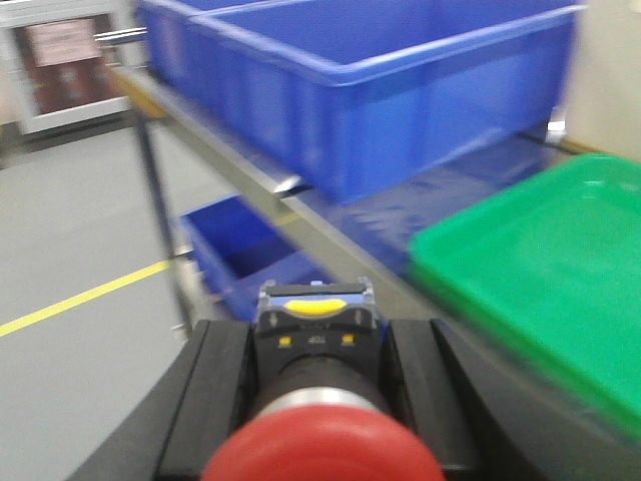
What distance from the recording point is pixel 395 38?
3.047 ft

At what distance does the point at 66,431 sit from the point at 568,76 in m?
1.444

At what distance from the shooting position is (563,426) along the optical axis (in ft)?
0.243

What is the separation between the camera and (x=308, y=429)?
72 mm

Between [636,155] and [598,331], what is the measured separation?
34.4 centimetres

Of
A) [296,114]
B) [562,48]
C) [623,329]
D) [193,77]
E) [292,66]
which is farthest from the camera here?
[193,77]

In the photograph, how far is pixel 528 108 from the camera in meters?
0.724

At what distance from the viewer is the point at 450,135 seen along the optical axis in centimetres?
64.2

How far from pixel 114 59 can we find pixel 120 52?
0.133ft

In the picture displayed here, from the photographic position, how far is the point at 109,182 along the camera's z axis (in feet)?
8.410

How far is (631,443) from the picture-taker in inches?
12.03

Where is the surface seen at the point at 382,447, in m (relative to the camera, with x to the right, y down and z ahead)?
(0.009, 0.031, 0.069)

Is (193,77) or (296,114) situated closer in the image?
(296,114)

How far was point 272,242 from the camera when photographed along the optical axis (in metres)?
1.369

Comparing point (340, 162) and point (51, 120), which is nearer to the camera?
point (340, 162)

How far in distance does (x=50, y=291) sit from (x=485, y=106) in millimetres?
1754

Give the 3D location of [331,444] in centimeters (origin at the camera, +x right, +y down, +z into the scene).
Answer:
(0.2, 3.1, 7.0)

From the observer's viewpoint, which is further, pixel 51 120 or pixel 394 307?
pixel 51 120

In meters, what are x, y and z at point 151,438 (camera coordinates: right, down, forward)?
(-0.026, 0.033, 0.077)

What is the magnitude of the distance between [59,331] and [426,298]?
1.602 metres

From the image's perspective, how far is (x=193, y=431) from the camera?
0.081 meters

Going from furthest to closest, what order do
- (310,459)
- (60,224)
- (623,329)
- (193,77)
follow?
(60,224) → (193,77) → (623,329) → (310,459)

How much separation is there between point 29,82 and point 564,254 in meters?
3.049
